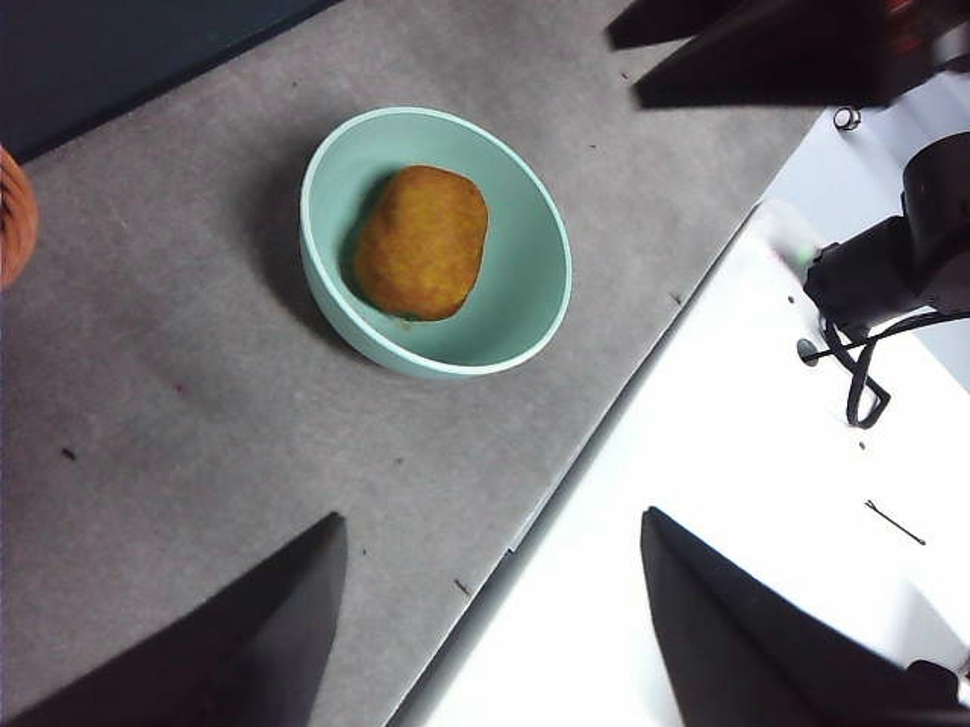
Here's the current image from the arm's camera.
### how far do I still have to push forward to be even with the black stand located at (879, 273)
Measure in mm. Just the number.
304

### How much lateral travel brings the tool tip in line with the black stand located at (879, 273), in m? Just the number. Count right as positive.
0.230

